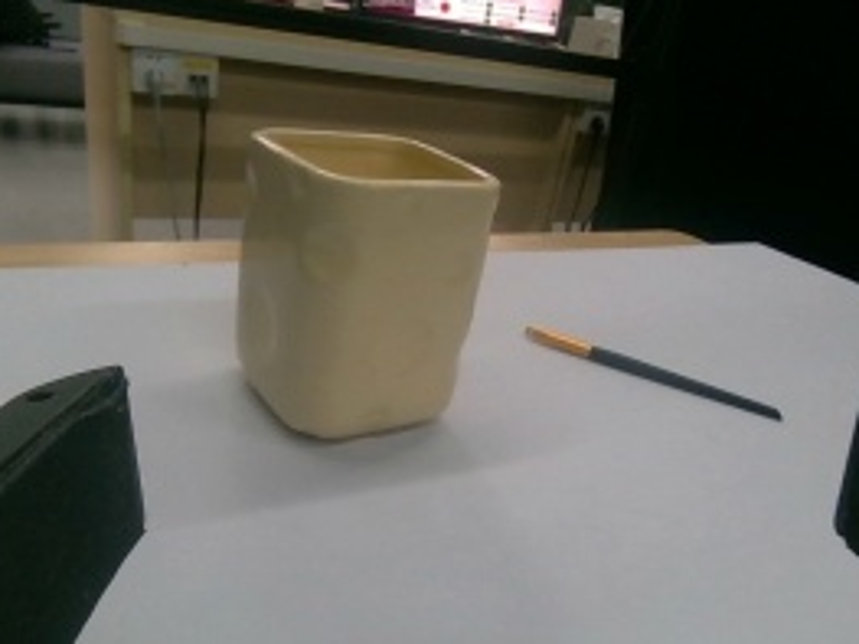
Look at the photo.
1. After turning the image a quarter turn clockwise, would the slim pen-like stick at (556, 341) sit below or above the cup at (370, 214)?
Below.
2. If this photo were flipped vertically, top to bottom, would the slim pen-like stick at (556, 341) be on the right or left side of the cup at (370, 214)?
Right.
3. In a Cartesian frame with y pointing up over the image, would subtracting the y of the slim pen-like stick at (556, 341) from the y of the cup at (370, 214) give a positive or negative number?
Positive.
